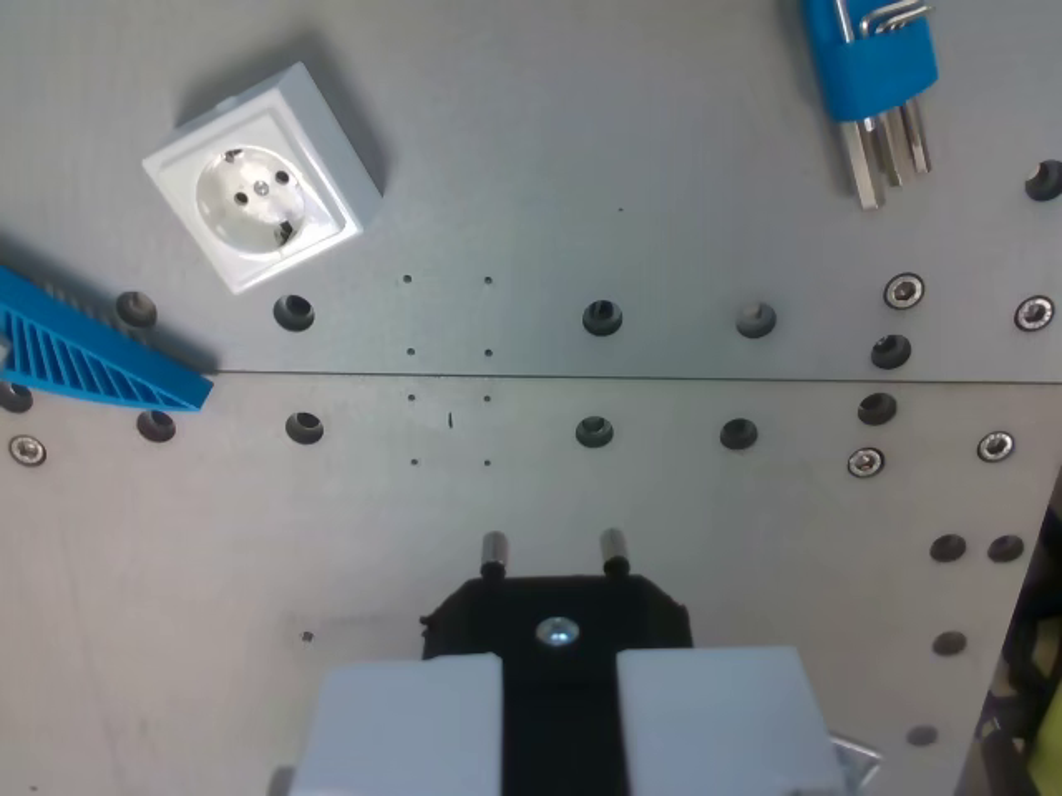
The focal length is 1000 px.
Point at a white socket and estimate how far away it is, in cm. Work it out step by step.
Position in the image: (263, 178)
Edge pixels: (188, 228), (344, 136)
Span in pixels = √((344 − 188)² + (228 − 136)²) = 181 px
Actual span ≈ 7.1 cm
Depth = focal length × actual span / span in pixels = 1000 × 7.1 / 181 = 39.2 cm
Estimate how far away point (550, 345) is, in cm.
46.3
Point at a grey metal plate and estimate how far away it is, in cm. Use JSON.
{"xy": [636, 153], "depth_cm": 42.1}
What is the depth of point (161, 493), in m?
0.502
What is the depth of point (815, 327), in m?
0.461
